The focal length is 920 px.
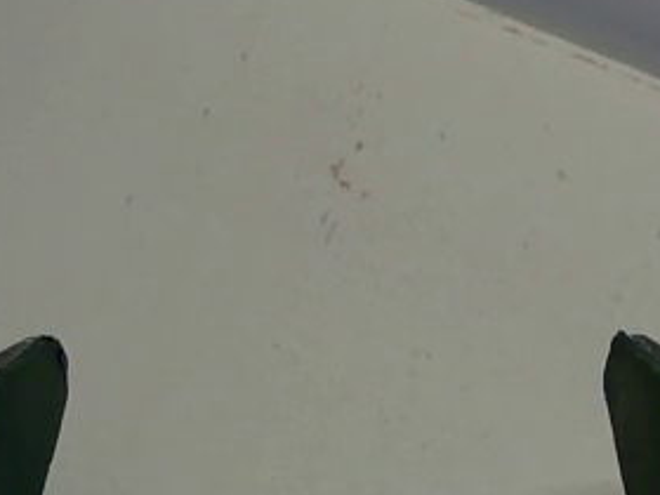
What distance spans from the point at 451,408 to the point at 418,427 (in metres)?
0.026

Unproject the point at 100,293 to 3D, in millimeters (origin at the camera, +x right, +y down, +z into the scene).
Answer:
(-125, 25, 518)

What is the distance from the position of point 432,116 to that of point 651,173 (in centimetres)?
19.1

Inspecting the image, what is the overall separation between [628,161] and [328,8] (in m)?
0.267

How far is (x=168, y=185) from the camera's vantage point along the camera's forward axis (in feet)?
1.868

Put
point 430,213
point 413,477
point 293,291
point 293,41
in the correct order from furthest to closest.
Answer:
point 293,41 → point 430,213 → point 293,291 → point 413,477

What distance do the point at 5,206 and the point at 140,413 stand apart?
143 mm

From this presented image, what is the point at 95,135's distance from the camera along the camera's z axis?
57.3cm

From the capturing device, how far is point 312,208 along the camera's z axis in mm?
595

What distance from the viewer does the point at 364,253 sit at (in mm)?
588

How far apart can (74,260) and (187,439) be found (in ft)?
0.394

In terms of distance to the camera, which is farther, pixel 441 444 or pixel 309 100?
pixel 309 100

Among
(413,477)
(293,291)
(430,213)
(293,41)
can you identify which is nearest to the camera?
(413,477)

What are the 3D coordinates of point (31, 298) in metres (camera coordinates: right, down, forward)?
(-0.158, 0.026, 0.504)

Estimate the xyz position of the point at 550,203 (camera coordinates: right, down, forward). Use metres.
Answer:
(0.162, -0.032, 0.665)

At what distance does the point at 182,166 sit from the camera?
0.581 m

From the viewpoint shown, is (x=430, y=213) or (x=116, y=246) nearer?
(x=116, y=246)

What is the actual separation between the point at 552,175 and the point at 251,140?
0.233 metres

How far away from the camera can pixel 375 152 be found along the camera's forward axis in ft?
2.094

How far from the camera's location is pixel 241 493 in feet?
1.581

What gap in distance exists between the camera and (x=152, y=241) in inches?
21.45

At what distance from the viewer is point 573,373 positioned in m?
0.587

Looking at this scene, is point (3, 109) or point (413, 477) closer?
point (413, 477)
